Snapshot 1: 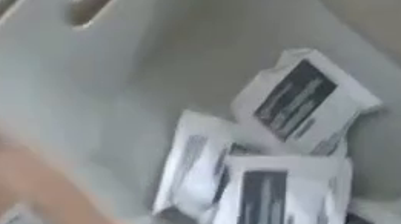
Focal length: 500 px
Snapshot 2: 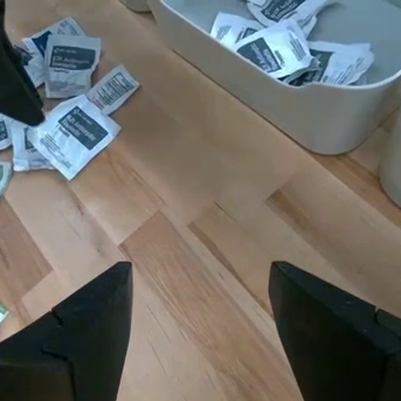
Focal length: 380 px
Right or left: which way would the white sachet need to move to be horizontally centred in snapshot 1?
Left.
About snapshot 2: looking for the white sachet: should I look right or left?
Left.
